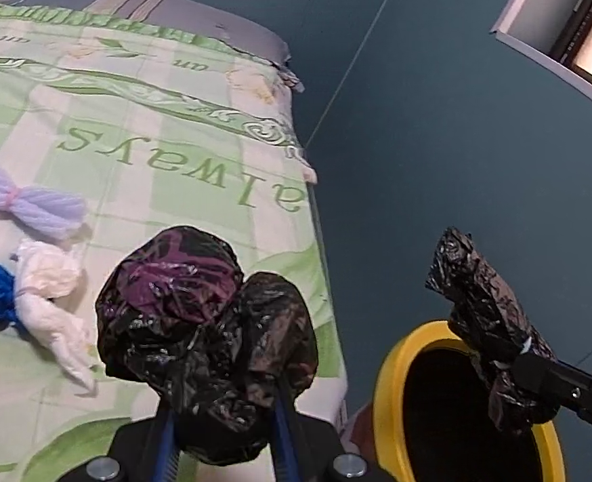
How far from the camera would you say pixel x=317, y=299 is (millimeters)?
~470 mm

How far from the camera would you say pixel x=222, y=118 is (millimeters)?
~661 mm

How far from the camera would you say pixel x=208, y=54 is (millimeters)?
~797 mm

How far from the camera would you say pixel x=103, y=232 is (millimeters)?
~383 mm

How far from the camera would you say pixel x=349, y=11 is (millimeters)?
~1507 mm

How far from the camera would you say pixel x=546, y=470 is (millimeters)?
~351 mm

